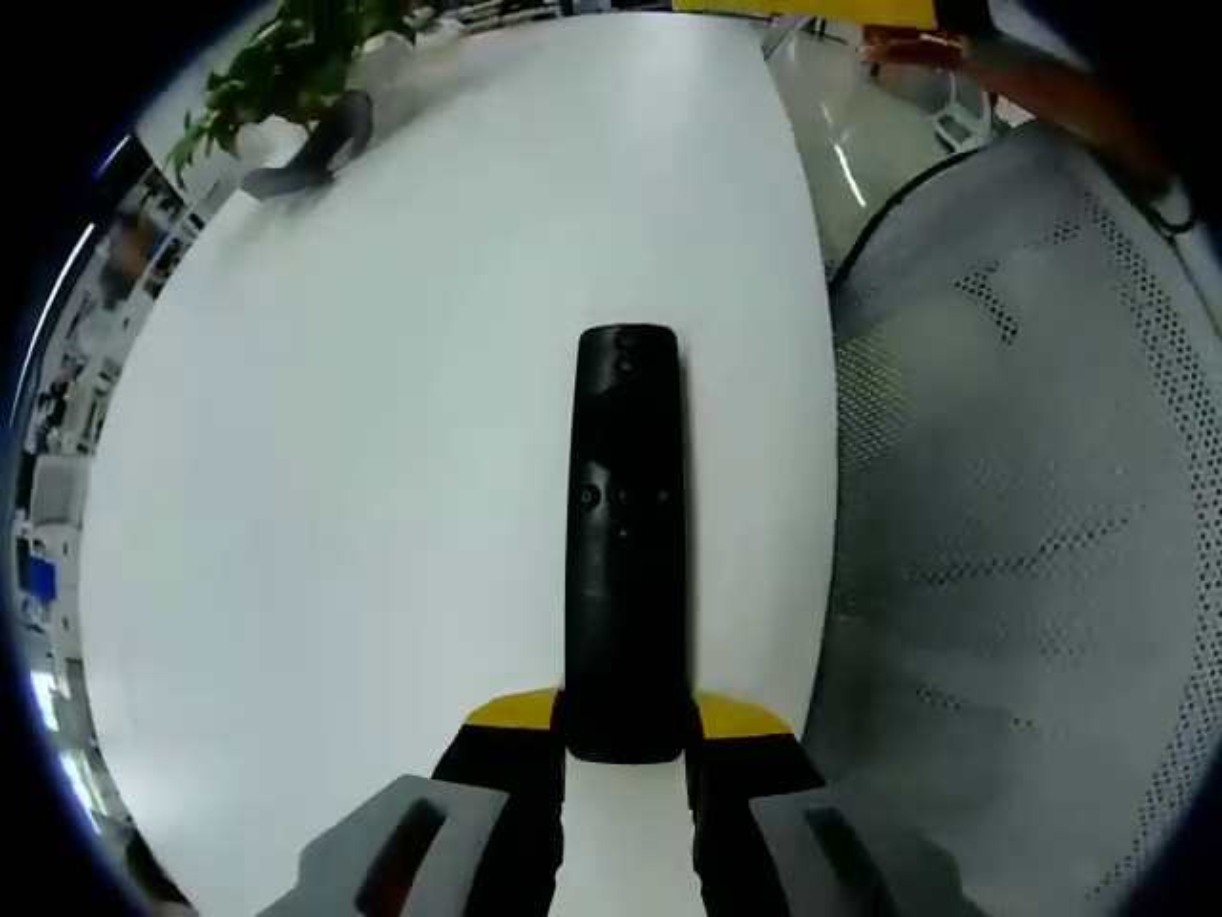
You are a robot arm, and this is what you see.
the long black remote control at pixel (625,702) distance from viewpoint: 10.4 cm
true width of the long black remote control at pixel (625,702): 3.3 cm
